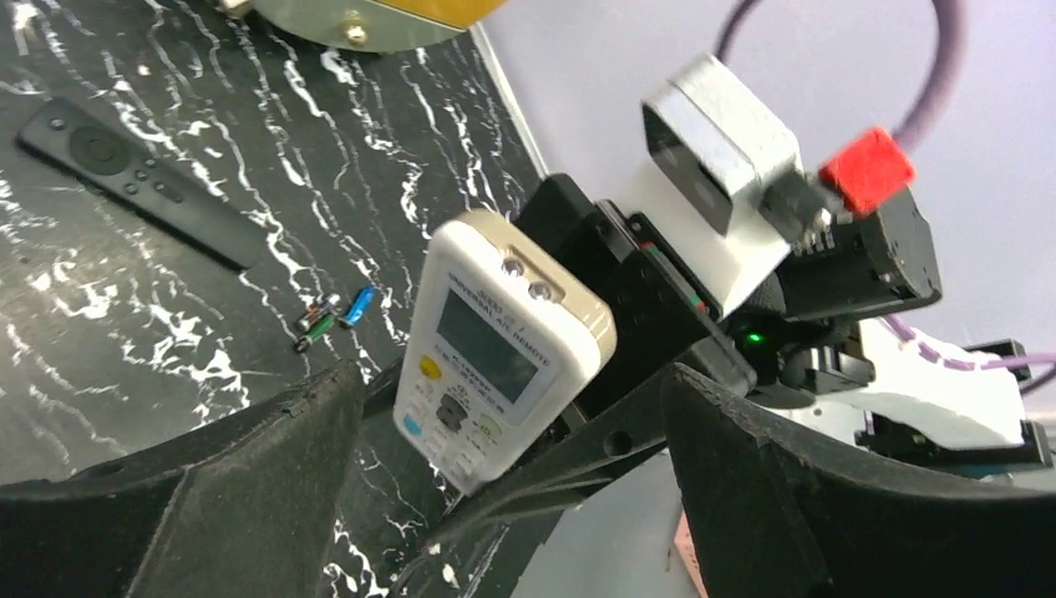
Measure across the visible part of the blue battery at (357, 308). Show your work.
Physical size: about 4.4 cm
Endpoints: (344, 327), (371, 288)
Size in the image = sqrt((371 - 344)^2 + (327 - 288)^2) = 47 px
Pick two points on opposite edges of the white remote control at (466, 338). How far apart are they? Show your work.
Physical size: about 5.1 cm
Endpoints: (417, 294), (556, 418)
Size in the image = sqrt((556 - 417)^2 + (418 - 294)^2) = 186 px
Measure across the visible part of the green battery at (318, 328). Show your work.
Physical size: about 4.2 cm
Endpoints: (296, 350), (334, 315)
Size in the image = sqrt((334 - 296)^2 + (350 - 315)^2) = 52 px
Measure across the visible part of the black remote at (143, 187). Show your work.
Physical size: about 3.7 cm
Endpoints: (132, 207), (159, 161)
Size in the image = sqrt((159 - 132)^2 + (207 - 161)^2) = 53 px
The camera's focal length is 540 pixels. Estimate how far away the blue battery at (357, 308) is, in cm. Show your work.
Depth = focal length * physical size / size in the image = 540 * 4.4 / 47 = 50.6 cm
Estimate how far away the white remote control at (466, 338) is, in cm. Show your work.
Depth = focal length * physical size / size in the image = 540 * 5.1 / 186 = 14.8 cm
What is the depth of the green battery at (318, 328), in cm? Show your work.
Depth = focal length * physical size / size in the image = 540 * 4.2 / 52 = 43.6 cm
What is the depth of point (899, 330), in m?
0.332
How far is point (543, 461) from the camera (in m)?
0.187
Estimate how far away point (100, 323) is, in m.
0.338
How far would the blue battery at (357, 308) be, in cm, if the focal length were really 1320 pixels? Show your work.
Depth = focal length * physical size / size in the image = 1320 * 4.4 / 47 = 123.6 cm
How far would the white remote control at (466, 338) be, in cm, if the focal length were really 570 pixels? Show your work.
Depth = focal length * physical size / size in the image = 570 * 5.1 / 186 = 15.6 cm
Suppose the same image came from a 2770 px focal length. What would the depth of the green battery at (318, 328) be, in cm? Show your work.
Depth = focal length * physical size / size in the image = 2770 * 4.2 / 52 = 223.7 cm
